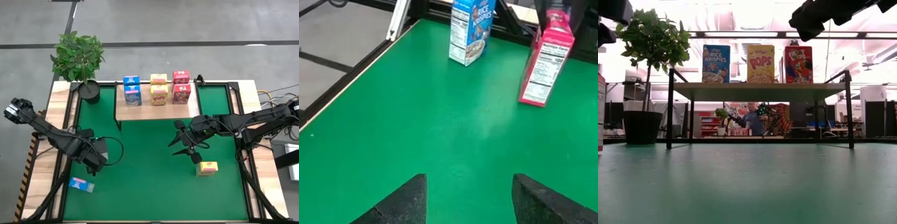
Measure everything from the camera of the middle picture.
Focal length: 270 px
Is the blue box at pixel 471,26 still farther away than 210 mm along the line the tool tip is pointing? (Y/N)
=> Y
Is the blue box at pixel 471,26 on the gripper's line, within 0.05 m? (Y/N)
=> N
